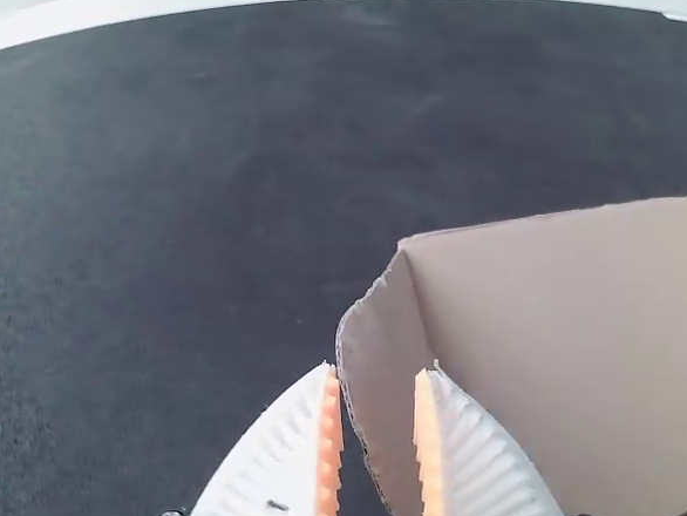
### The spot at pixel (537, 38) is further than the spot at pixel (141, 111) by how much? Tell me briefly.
5.5 in.

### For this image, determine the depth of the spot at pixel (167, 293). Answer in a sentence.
The spot at pixel (167, 293) sits about 14.7 in away.

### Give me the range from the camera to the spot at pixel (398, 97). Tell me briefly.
Depth: 21.0 in.

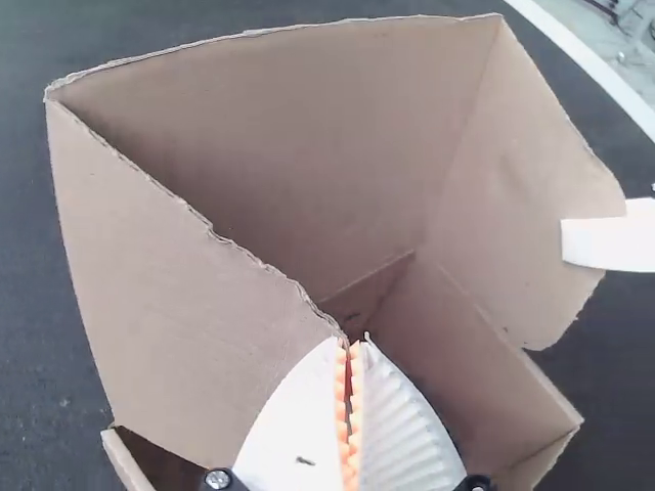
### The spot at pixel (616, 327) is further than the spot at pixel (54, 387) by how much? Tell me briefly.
5.4 in.

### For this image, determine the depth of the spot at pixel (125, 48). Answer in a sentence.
The spot at pixel (125, 48) sits about 19.1 in away.

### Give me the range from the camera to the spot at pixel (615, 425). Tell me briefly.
Depth: 13.7 in.

